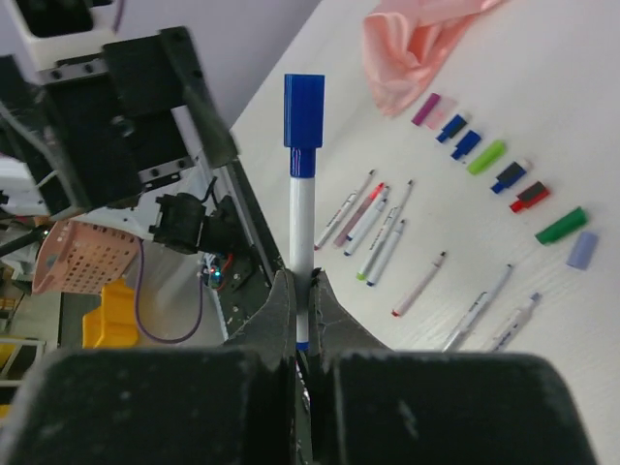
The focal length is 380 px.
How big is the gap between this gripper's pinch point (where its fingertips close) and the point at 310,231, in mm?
25

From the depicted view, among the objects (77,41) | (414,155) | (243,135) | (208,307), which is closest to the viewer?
(77,41)

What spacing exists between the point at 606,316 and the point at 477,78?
0.908ft

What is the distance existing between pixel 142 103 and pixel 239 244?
40.9 cm

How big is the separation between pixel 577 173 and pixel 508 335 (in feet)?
0.51

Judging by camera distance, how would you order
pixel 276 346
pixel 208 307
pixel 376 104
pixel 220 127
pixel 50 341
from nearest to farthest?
pixel 276 346 → pixel 220 127 → pixel 376 104 → pixel 208 307 → pixel 50 341

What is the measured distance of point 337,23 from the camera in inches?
25.20

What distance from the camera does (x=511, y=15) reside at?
41.4cm

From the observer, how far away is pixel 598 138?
0.32 metres

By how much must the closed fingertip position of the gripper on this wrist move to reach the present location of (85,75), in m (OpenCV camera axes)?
(-0.145, -0.121, 0.096)

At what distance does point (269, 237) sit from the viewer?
24.28 inches

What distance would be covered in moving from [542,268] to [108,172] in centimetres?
35.3

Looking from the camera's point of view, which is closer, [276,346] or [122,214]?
[276,346]

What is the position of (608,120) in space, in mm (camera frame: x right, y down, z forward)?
(257, -97, 322)

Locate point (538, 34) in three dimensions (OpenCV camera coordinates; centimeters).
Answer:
(23.6, -20.6, 38.7)

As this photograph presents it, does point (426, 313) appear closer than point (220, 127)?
No

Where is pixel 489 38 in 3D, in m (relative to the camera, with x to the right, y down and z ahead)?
(0.204, -0.222, 0.425)

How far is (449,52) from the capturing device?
1.501ft

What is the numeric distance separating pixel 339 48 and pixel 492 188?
1.246 feet

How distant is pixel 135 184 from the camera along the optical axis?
0.25 m

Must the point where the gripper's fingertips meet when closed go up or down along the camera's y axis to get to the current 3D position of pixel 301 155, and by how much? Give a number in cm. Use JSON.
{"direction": "up", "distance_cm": 4.2}

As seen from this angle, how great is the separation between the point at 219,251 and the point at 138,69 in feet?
1.37

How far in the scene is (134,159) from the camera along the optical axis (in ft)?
0.86

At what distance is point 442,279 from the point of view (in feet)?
1.28

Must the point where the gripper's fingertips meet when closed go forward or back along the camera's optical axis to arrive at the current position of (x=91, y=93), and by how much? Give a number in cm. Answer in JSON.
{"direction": "forward", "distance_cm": 10.1}

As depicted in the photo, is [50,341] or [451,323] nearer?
[451,323]

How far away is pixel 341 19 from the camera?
0.63 metres
